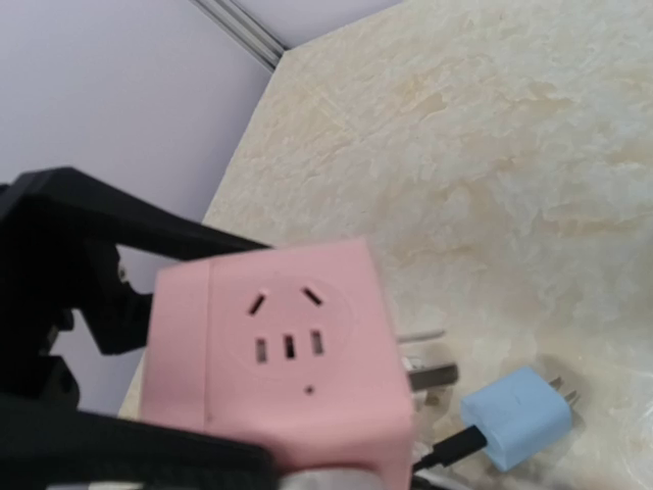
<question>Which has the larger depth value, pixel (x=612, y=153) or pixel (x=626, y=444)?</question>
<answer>Pixel (x=612, y=153) is the more distant one.</answer>
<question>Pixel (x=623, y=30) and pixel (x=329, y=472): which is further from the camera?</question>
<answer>That would be pixel (x=623, y=30).</answer>
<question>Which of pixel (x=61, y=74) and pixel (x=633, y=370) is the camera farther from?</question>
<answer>Pixel (x=61, y=74), by depth.</answer>
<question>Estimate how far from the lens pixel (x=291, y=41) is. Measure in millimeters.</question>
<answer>Roughly 770 mm.</answer>
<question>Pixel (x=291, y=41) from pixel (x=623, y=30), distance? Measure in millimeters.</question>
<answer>It comes to 526 mm.</answer>
